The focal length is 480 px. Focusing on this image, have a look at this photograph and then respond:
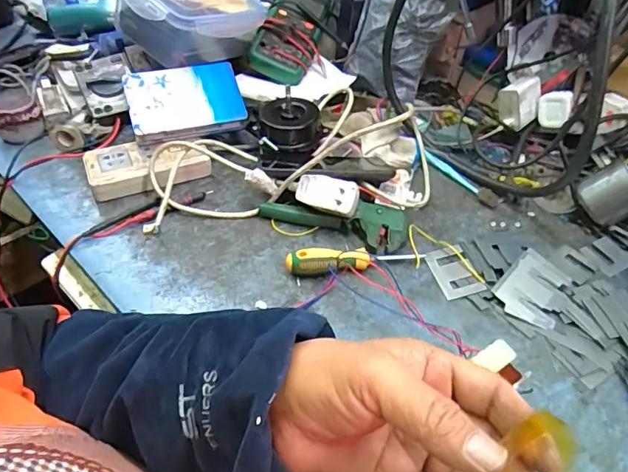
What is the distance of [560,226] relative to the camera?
0.60m

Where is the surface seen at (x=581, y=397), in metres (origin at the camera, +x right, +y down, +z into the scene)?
(0.243, 0.147, 0.442)

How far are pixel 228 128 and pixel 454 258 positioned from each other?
0.34m

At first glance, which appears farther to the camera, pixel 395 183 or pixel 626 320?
pixel 395 183

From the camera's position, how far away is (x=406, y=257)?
0.54 meters

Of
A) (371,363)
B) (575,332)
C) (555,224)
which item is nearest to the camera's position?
(371,363)

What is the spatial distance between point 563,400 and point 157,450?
0.36m

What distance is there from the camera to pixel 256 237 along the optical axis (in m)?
0.56

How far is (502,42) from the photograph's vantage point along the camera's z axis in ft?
2.02

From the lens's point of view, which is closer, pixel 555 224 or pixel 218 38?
pixel 555 224

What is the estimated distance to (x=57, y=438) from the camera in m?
0.25

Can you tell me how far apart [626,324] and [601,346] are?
3.9 cm

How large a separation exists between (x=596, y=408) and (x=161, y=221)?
0.48 m

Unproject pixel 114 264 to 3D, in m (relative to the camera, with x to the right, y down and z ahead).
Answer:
(-0.222, 0.031, 0.520)

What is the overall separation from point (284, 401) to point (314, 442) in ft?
0.09

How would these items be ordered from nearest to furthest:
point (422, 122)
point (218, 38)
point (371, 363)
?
point (371, 363) < point (218, 38) < point (422, 122)

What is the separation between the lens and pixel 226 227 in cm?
57.2

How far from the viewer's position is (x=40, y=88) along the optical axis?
0.68 metres

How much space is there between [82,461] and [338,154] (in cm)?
52.9

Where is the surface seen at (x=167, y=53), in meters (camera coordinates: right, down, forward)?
(-0.207, -0.256, 0.665)

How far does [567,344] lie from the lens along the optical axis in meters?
0.48

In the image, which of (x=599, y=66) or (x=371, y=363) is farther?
(x=599, y=66)

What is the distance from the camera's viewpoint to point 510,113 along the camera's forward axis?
66.5 centimetres
